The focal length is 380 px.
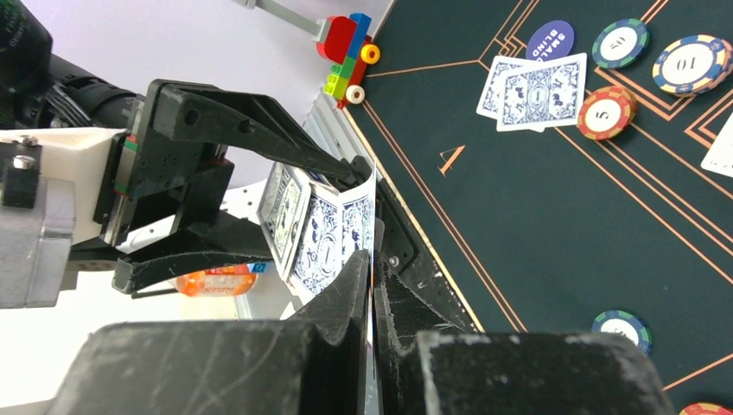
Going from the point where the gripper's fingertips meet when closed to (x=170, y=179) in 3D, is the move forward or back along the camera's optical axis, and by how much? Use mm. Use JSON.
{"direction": "forward", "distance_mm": 51}

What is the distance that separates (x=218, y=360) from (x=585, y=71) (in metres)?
0.389

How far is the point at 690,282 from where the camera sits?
266 mm

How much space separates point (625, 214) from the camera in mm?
302

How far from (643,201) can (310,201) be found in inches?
10.28

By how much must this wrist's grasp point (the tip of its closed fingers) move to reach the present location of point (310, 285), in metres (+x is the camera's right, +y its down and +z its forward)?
(-0.033, 0.014, 0.059)

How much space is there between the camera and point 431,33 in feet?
1.619

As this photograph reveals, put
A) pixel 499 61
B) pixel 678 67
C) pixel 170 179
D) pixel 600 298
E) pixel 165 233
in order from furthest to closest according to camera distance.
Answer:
1. pixel 499 61
2. pixel 600 298
3. pixel 678 67
4. pixel 165 233
5. pixel 170 179

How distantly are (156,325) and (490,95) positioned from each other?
42.9 centimetres

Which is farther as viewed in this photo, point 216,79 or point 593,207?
point 216,79

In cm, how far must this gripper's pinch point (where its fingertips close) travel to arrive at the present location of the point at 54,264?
11.7

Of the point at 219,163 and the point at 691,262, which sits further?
the point at 691,262

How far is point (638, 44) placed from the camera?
296 millimetres

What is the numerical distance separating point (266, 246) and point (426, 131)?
0.297 m

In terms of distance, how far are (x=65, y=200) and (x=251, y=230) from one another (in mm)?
126

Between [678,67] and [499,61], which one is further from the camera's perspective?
[499,61]

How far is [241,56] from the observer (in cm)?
59.8

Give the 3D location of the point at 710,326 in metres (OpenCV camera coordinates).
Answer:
(0.233, 0.078, 0.256)

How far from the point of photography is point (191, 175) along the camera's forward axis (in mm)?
212

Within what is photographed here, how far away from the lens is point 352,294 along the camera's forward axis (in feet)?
0.317

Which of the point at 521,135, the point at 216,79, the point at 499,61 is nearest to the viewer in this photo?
the point at 521,135

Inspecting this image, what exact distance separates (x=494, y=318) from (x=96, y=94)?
375 mm

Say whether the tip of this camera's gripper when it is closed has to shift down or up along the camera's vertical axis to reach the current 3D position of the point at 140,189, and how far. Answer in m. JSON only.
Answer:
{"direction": "up", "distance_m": 0.037}

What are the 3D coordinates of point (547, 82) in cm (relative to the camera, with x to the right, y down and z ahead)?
(16.8, -12.5, 35.9)

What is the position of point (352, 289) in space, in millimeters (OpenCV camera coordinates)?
(-6, 20, 101)

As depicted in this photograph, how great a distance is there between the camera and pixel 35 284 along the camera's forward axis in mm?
137

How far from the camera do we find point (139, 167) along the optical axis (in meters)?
0.178
